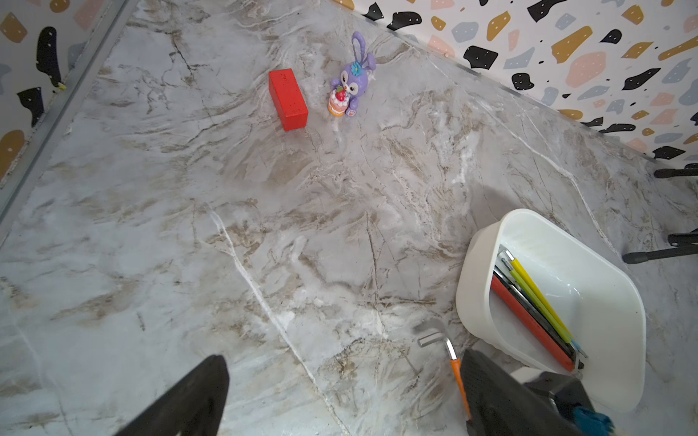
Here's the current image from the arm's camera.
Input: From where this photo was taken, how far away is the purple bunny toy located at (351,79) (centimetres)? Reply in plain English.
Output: In this image, the depth of the purple bunny toy located at (351,79) is roughly 29.2 cm.
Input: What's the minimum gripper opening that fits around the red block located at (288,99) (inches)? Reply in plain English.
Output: The red block located at (288,99) is roughly 1.4 in across.
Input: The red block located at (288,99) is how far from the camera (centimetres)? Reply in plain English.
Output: Seen from the camera, the red block located at (288,99) lies at a depth of 28.5 cm.
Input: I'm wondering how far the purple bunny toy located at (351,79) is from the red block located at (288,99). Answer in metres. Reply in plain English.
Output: The direct distance between the red block located at (288,99) and the purple bunny toy located at (351,79) works out to 0.079 m.
